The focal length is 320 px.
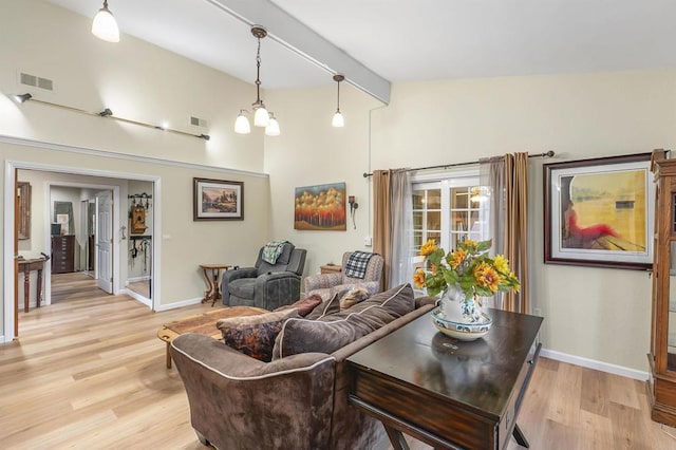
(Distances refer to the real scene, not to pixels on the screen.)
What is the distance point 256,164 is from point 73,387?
4414 mm

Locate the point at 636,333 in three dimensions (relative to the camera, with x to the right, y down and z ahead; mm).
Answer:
(2736, 993, 2938)

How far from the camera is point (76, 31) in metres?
4.17

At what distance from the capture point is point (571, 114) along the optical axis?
10.6 ft

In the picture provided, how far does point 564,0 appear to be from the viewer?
2.06 metres

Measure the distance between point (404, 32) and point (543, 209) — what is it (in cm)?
229

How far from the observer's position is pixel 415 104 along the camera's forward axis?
4.34 metres

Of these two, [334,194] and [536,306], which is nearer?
[536,306]

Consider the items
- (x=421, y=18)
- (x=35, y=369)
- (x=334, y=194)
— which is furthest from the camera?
(x=334, y=194)

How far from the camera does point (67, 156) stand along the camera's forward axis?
162 inches

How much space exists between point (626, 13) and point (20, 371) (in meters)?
5.67

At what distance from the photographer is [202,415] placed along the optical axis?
6.19 feet

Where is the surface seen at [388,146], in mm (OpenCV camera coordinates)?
(728, -1141, 4645)

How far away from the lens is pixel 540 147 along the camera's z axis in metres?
3.41

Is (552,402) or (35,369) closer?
(552,402)

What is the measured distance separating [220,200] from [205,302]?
1.79 m

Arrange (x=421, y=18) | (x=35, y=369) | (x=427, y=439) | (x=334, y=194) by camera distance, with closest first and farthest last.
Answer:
(x=427, y=439), (x=421, y=18), (x=35, y=369), (x=334, y=194)

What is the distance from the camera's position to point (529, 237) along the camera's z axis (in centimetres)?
349

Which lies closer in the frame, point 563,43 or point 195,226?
point 563,43

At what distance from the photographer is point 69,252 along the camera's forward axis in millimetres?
8180

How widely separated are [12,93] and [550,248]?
628 centimetres

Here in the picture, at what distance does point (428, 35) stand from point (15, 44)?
468 centimetres

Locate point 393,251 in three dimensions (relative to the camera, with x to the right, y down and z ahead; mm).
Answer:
(763, 371, 4406)
